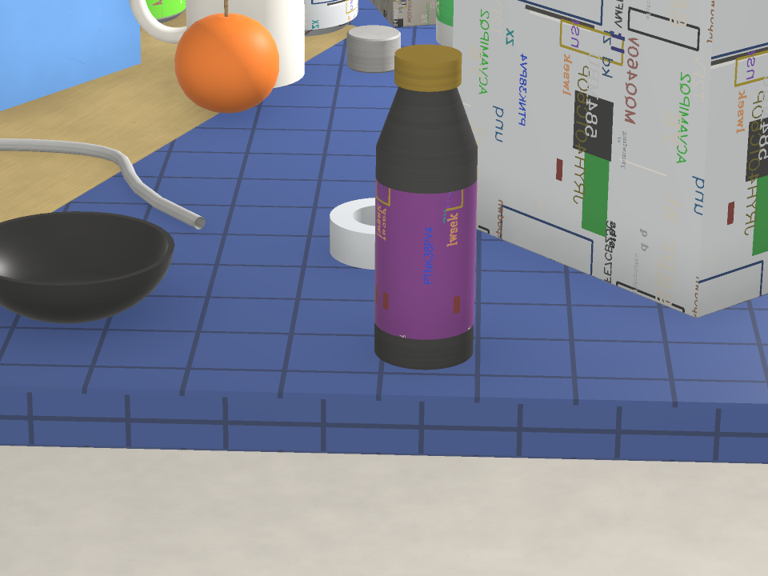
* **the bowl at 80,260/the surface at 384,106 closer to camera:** The bowl at 80,260.
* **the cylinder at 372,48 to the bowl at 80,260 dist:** 0.38 m.
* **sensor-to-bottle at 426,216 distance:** 1.16 m.
